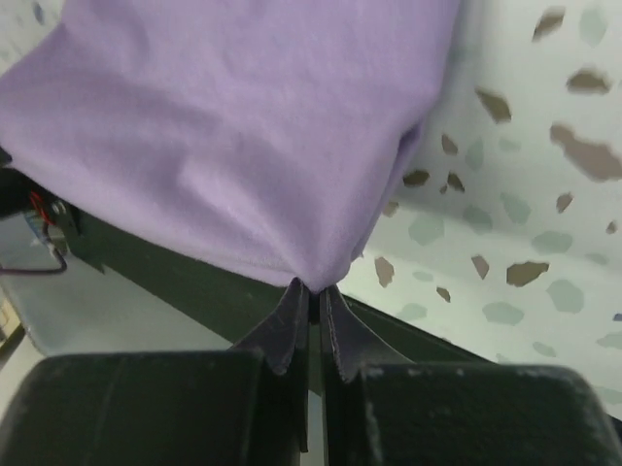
| sensor-to-point (x=76, y=120) distance | 19 cm |
| measured depth of point (x=303, y=446) | 7 cm |
| farther object (point (x=345, y=156) | point (x=442, y=346)) | Point (x=442, y=346) |
| closest between point (x=23, y=207) and point (x=384, y=258) | Point (x=384, y=258) |
| direct distance point (x=23, y=207)–point (x=345, y=156) | 42 cm |
| distance between point (x=384, y=258) and point (x=442, y=346) | 6 cm |
| camera-to-point (x=402, y=184) distance | 19 cm |
| point-to-point distance point (x=76, y=120)–point (x=303, y=446) | 20 cm |
